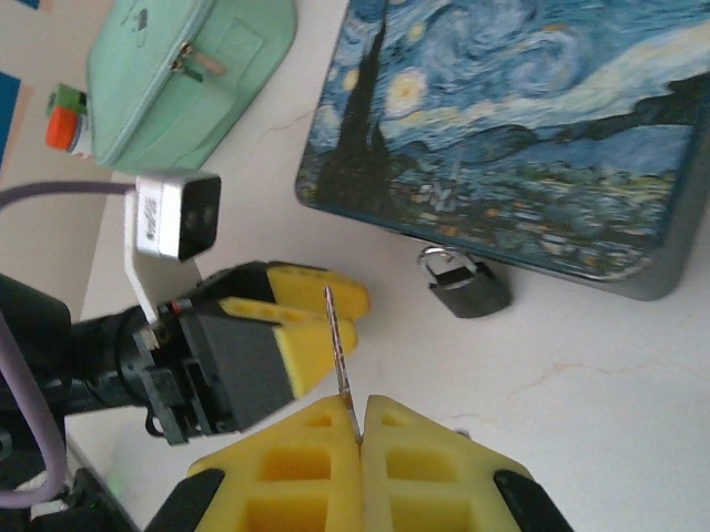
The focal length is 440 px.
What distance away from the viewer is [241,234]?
1.329 ft

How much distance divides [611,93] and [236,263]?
330 mm

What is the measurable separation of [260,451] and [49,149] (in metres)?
0.792

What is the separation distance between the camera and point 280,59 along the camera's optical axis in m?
0.411

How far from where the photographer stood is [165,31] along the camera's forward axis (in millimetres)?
380

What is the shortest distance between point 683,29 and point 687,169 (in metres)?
0.043

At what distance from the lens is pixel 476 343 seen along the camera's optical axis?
23.3cm

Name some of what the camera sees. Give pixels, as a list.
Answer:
- key (338, 345)

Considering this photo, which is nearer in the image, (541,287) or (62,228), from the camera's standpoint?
(541,287)

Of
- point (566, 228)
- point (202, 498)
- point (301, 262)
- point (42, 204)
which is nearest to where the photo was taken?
point (202, 498)

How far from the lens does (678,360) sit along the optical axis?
0.174 metres

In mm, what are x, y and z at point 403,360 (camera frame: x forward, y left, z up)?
(262, -30, -57)

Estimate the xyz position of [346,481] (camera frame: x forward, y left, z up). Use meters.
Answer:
(0.062, 0.001, -0.031)

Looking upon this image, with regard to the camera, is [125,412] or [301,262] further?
[125,412]

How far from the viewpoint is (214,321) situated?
0.624 ft

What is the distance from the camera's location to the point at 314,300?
260 millimetres

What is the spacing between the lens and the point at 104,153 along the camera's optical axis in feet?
1.431

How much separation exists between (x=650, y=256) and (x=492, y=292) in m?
0.094
